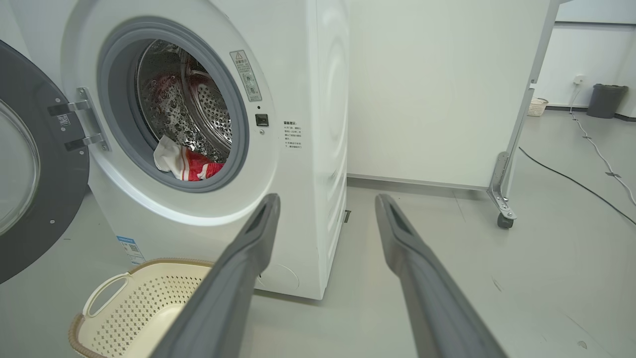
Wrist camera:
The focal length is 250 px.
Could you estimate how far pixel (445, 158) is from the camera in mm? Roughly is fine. 970 millimetres
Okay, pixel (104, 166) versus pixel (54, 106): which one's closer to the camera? Pixel (54, 106)
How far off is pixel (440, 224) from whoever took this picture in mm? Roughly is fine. 925 millimetres
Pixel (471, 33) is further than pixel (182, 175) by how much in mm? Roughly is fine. 186 millimetres
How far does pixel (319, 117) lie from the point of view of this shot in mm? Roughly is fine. 411 millimetres
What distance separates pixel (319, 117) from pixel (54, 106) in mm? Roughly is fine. 500 millimetres
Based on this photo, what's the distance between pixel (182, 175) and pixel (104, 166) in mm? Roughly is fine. 186 millimetres
